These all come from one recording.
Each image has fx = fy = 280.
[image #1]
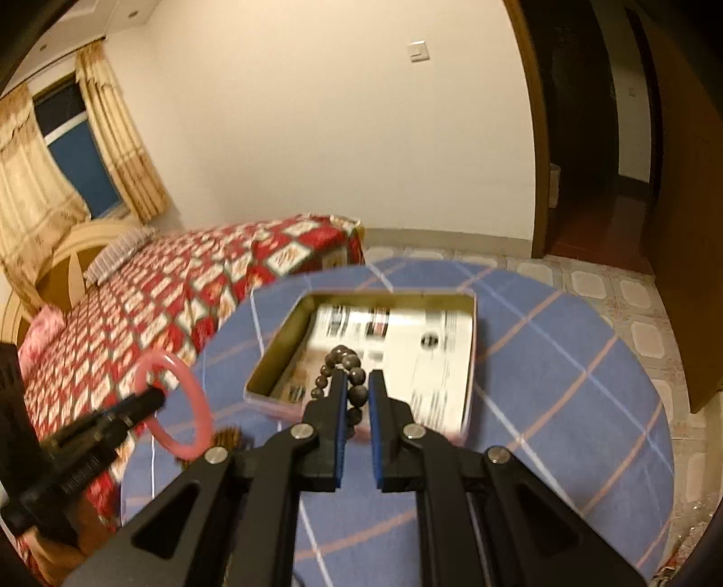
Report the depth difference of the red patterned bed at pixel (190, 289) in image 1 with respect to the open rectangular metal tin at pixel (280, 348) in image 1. Approx. 9.6 in
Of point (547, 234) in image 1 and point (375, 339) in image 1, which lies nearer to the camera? Point (375, 339) in image 1
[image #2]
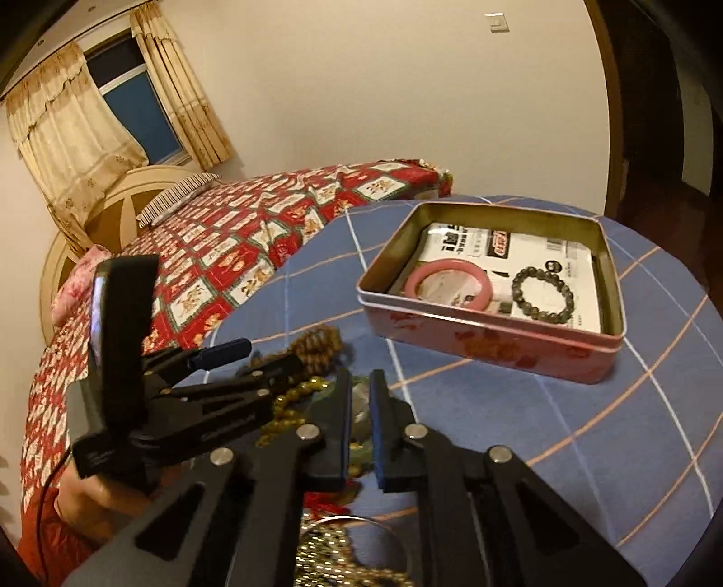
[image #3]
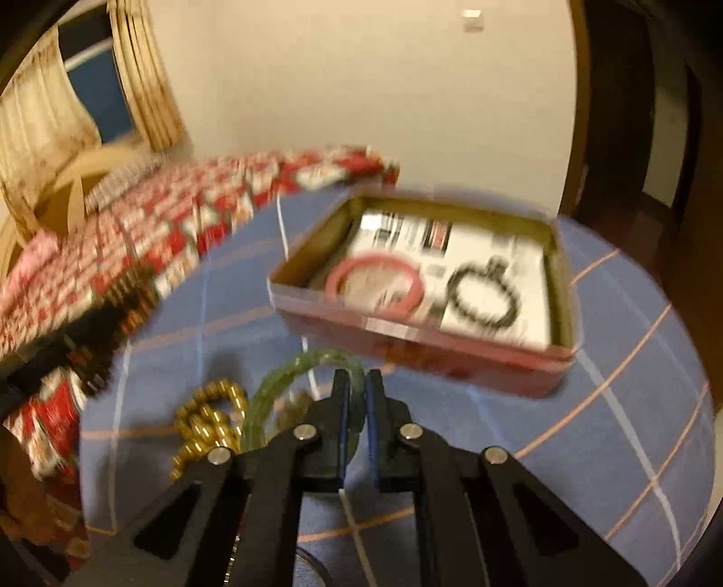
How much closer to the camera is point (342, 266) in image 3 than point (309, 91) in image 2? 45.8 in
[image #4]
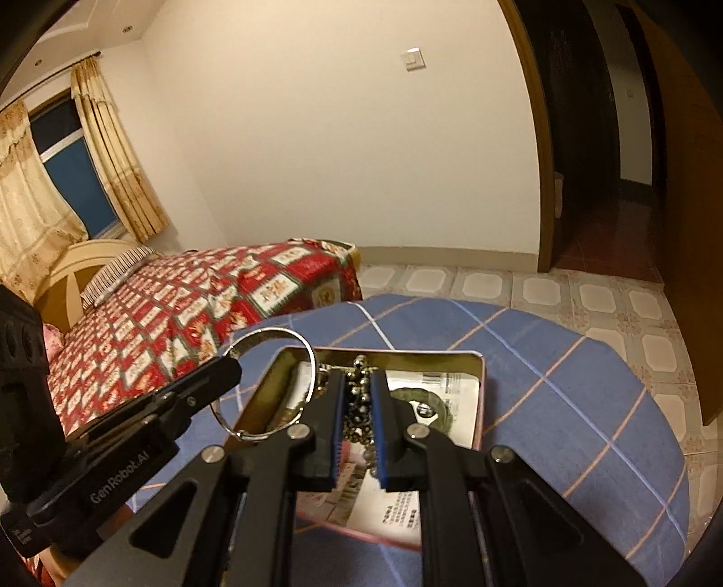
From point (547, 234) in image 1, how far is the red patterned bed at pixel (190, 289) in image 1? Approx. 68.5 in
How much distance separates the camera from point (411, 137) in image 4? Approx. 40.9 in
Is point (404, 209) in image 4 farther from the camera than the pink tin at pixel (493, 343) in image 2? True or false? True
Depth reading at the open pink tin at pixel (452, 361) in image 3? Approx. 5.9 in
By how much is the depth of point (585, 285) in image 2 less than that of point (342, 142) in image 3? 48.8 in
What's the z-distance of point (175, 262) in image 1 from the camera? Approx. 31.7 in
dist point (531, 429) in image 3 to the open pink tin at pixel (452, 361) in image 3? Approx. 2.7 in
